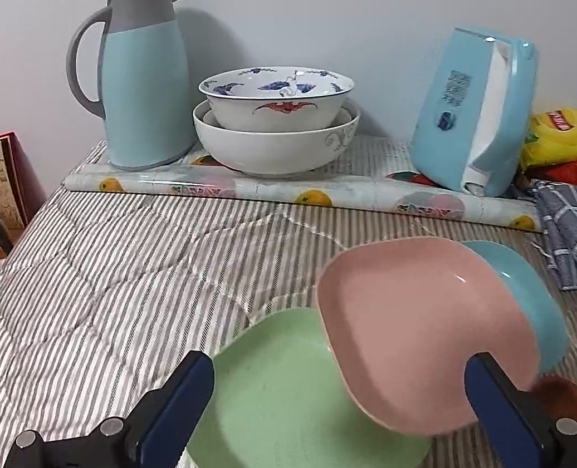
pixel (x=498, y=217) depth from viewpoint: 13.1 in
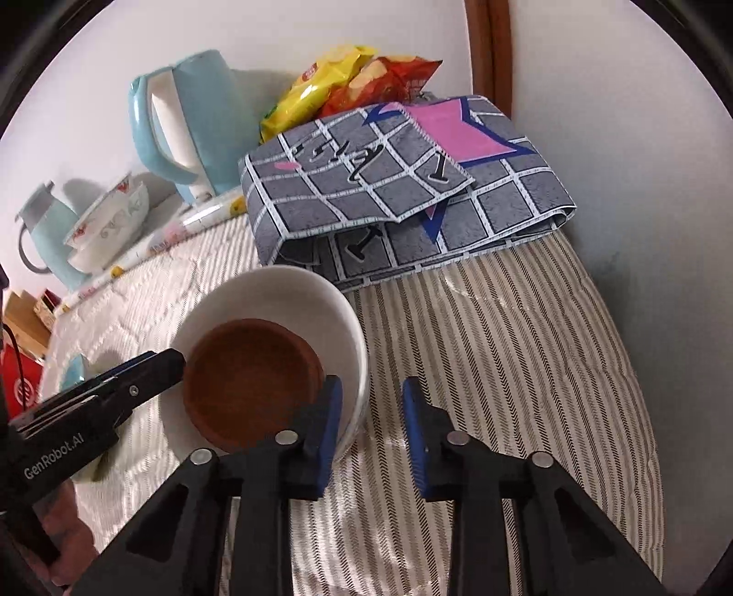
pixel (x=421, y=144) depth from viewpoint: 8.1 in
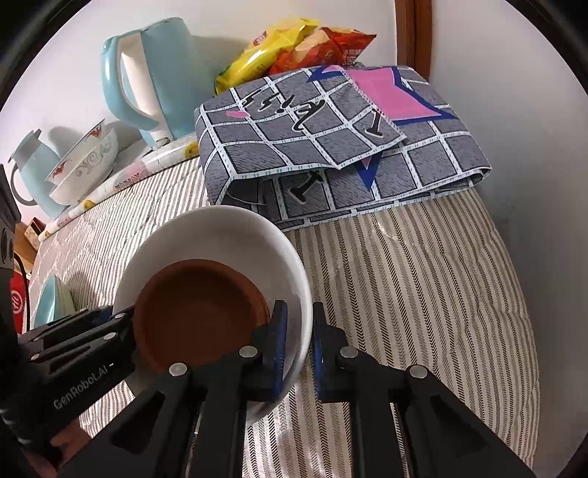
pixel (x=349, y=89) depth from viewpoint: 6.9 in
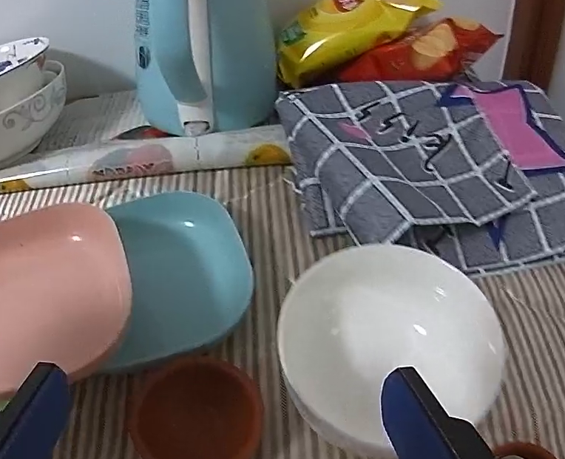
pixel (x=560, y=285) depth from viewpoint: 12.4 in
